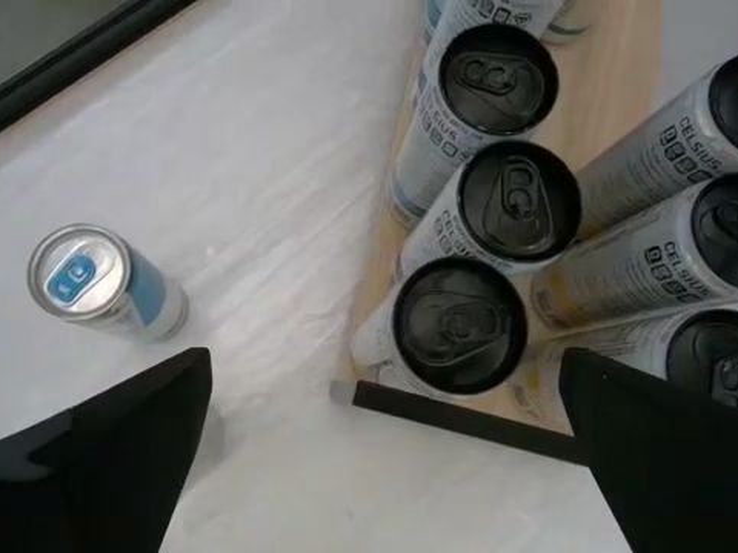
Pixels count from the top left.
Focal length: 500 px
[INFO] depth reading for the surface at (x=102, y=383): 0.36 meters
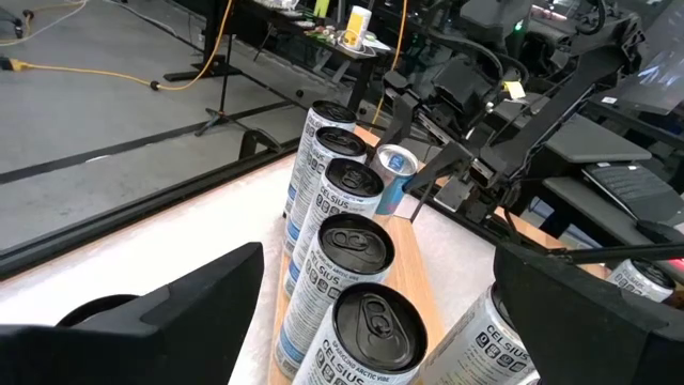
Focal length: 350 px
[INFO] depth reading for the surface at (x=68, y=52): 2.45 meters
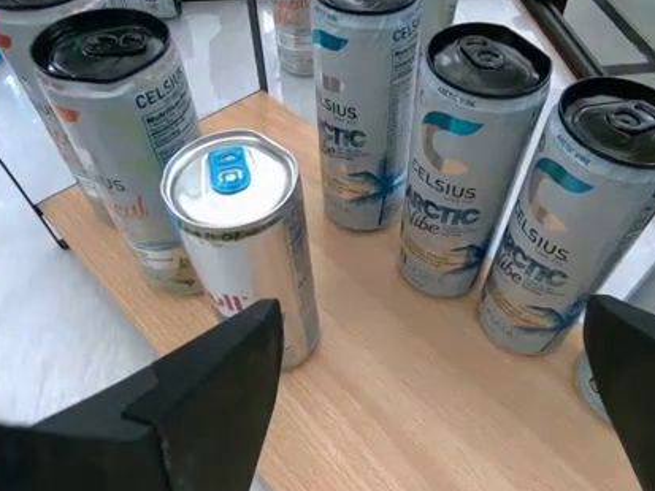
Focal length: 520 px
[INFO] depth reading for the surface at (x=557, y=249): 0.21 meters
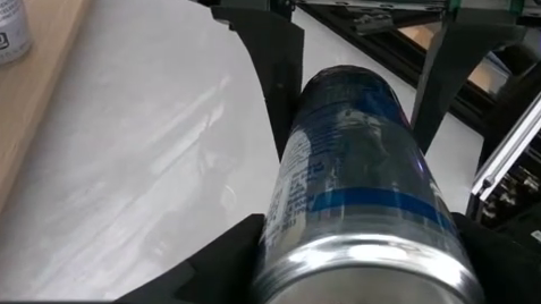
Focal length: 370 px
[INFO] depth reading for the surface at (x=374, y=81): 0.14 meters
